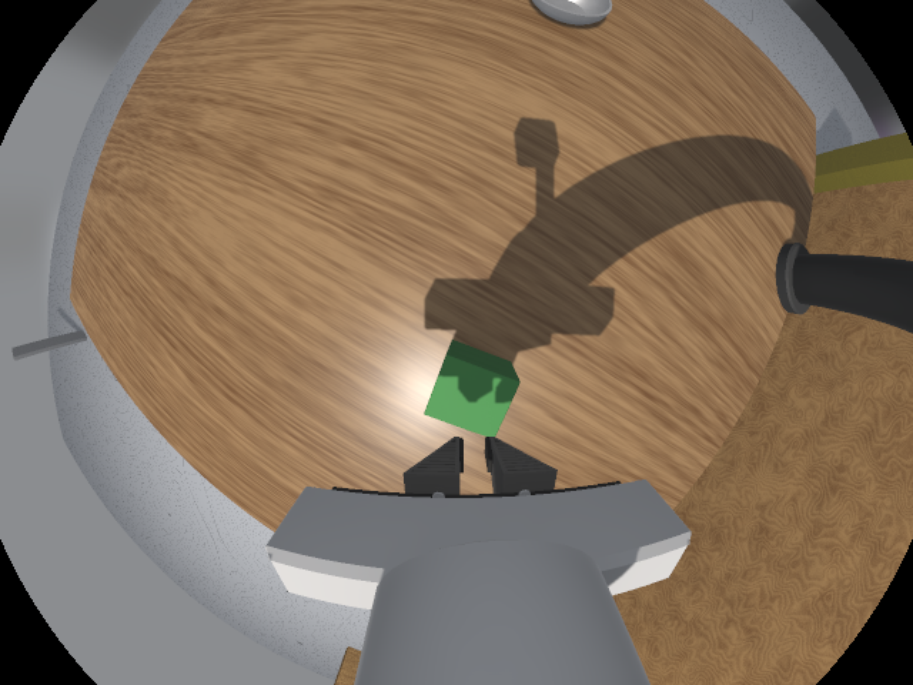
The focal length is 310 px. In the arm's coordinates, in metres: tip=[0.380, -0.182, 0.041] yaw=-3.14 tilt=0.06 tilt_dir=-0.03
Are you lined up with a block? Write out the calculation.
Block: pixel (472, 390)
Where the gripper would land: (474, 416)
Offset right in the picture ≈ -0.001 m
Offset up in the picture ≈ 0.019 m
Picture right, in the arm's axes = (cos(yaw), sin(yaw)) = (cos(-3.14), sin(-3.14)) = (-1.000, -0.002)
Picture up, in the arm's axes = (-sin(yaw), cos(yaw)) = (0.002, -1.000)
Move = offset right · picture right + offset up · picture up = -0.001 · (-1.000, -0.002) + 0.019 · (0.002, -1.000) = (0.001, -0.019) m
Goal = tip + move = (0.380, -0.182) + (0.001, -0.019) = (0.381, -0.201) m
Distance to move = √(0.001² + (-0.019)²) = 0.019 m
Lined up (within 0.02 m)? 0.019 < 0.02, so yes
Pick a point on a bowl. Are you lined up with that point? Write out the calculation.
Bowl: pixel (575, 17)
Where the gripper would land: (474, 416)
Offset right in the picture ≈ 0.101 m
Offset up in the picture ≈ 0.370 m
Picture right, in the arm's axes = (cos(yaw), sin(yaw)) = (cos(-3.14), sin(-3.14)) = (-1.000, -0.002)
Picture up, in the arm's axes = (-sin(yaw), cos(yaw)) = (0.002, -1.000)
Move = offset right · picture right + offset up · picture up = 0.101 · (-1.000, -0.002) + 0.370 · (0.002, -1.000) = (-0.100, -0.370) m
Goal = tip + move = (0.380, -0.182) + (-0.100, -0.370) = (0.280, -0.552) m
Distance to move = √((-0.100)² + (-0.370)²) = 0.383 m
Lined up (within 0.02 m)? 0.383 ≥ 0.02, so no
